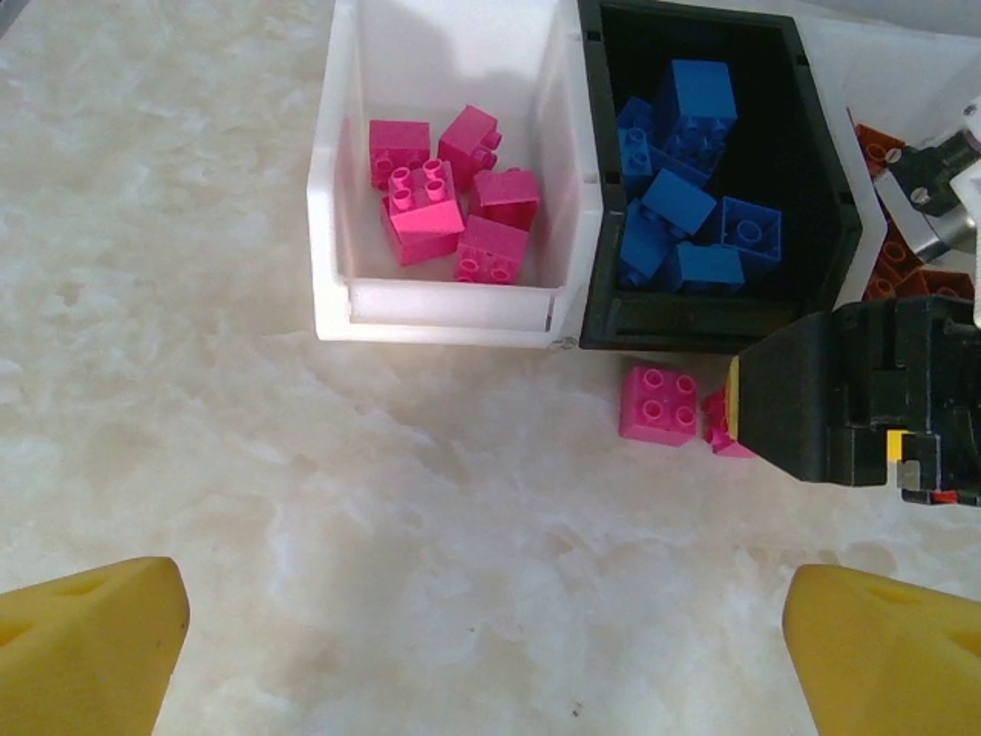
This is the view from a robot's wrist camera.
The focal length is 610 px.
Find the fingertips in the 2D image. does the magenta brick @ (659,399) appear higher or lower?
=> Higher
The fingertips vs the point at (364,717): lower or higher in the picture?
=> Higher
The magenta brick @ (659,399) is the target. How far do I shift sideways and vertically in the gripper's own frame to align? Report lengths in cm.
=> Right: 8.4 cm and down: 6.6 cm
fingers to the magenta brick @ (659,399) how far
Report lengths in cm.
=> Approximately 21.3 cm
